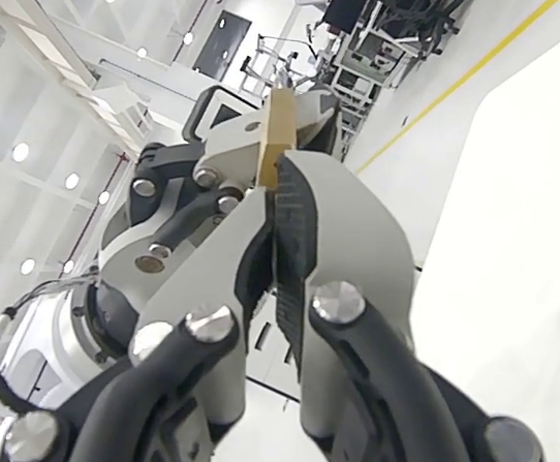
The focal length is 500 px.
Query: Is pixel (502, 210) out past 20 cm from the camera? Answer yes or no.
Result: yes
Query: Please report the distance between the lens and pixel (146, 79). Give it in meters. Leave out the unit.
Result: 5.036
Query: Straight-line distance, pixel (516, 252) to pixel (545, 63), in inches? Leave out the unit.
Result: 7.7
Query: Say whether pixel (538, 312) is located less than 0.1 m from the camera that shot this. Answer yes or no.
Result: no
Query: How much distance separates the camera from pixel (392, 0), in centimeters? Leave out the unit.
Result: 405.6
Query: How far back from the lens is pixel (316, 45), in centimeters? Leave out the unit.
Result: 598.4
